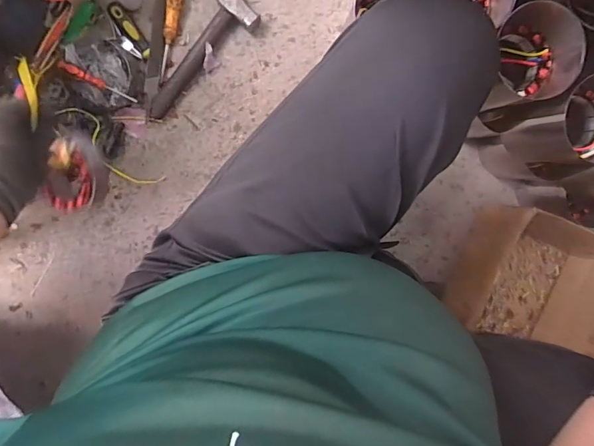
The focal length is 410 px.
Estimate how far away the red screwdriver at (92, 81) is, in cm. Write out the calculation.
Opposite edges: (59, 61), (136, 103)
True size parallel to the image plane ≈ 15.5 cm
Size in the image = √((136 - 59)² + (103 - 61)²) = 88 px
Distance = focal length · true size / size in the image = 410 · 15.5 / 88 = 72.2 cm
